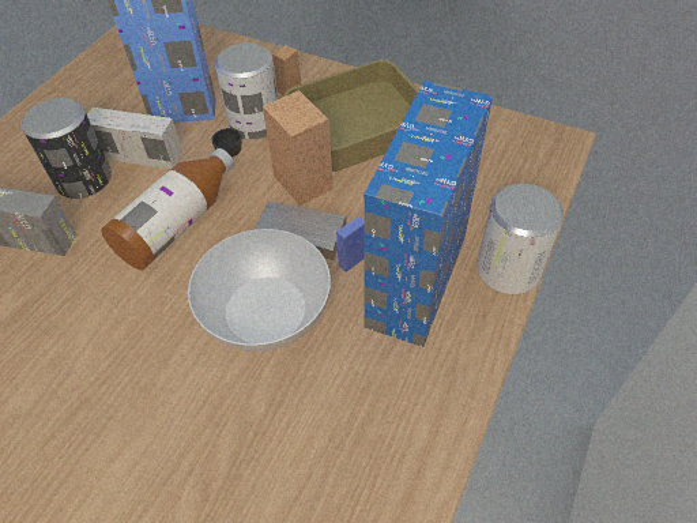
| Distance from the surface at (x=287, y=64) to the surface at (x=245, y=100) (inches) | 4 inches |
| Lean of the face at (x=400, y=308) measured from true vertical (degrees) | 0° |
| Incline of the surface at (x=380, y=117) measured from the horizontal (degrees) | 0° |
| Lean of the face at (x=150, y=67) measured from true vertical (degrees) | 0° |
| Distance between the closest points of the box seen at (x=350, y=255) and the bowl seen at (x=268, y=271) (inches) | 1 inch |
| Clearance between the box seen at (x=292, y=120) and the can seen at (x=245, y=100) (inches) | 3 inches |
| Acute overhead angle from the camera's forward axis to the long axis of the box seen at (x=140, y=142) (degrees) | 75° |
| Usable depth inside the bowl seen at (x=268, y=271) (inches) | 2 inches |
